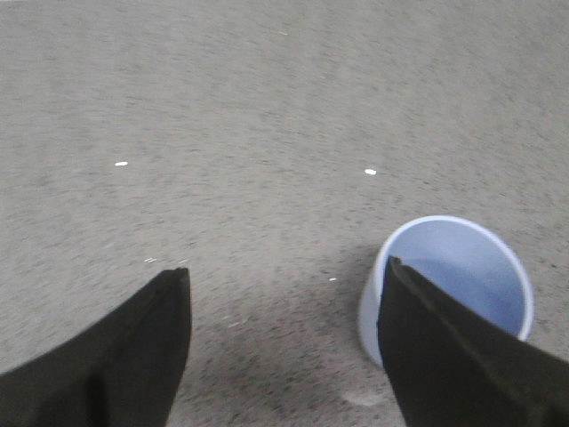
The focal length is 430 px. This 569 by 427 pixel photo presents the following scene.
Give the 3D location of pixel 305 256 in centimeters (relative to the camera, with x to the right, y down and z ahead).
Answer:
(1.6, 4.9, 33.7)

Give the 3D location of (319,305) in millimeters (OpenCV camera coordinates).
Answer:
(25, 82, 318)

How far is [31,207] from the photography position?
1.137 ft

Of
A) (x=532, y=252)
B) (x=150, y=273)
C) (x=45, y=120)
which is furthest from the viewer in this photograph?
(x=45, y=120)

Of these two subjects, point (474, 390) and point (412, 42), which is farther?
point (412, 42)

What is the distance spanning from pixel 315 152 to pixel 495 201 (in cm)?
15.8

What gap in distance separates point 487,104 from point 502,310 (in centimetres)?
25.6

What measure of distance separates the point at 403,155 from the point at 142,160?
9.01 inches

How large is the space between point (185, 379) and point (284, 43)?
33.4cm

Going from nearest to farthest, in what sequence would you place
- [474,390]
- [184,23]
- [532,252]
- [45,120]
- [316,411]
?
[474,390]
[316,411]
[532,252]
[45,120]
[184,23]

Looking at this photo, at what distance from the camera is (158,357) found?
0.092 meters

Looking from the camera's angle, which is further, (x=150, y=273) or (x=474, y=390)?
(x=150, y=273)

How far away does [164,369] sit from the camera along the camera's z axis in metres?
0.095

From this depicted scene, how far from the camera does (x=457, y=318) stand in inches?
3.35

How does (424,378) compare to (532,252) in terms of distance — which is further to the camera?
(532,252)

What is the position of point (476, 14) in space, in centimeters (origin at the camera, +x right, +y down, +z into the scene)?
(21.6, -20.3, 49.9)

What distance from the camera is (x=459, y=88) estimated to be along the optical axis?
1.437ft

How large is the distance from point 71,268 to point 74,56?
8.84 inches

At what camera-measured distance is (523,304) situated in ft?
0.730

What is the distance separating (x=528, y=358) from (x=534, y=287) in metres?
0.305

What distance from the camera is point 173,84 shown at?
42.1cm

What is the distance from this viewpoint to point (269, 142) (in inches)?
15.41

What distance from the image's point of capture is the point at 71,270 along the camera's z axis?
0.322 metres
